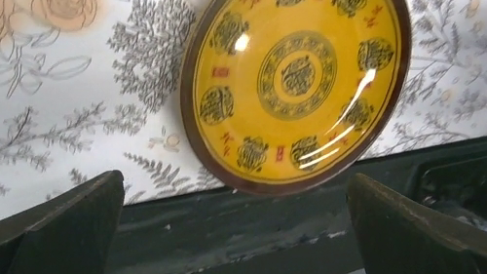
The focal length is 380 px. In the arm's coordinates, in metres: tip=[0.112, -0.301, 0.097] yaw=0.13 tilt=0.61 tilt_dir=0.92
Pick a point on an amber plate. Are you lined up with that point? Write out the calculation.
Amber plate: pixel (296, 63)
Where the gripper would land if it went straight down: (183, 124)
Offset right in the picture ≈ 0.074 m
Offset up in the picture ≈ 0.021 m
Picture right, in the arm's axes = (cos(yaw), sin(yaw)) = (cos(0.13), sin(0.13)) = (0.992, 0.130)
Picture up, in the arm's axes = (-sin(yaw), cos(yaw)) = (-0.130, 0.992)
Move = offset right * picture right + offset up * picture up = 0.074 * (0.992, 0.130) + 0.021 * (-0.130, 0.992) = (0.071, 0.030) m
New position = tip + move = (0.112, -0.301) + (0.071, 0.030) = (0.183, -0.271) m
Length of the move = sqrt(0.071^2 + 0.030^2) = 0.077 m
Lined up (within 0.02 m)? 0.077 >= 0.02, so no
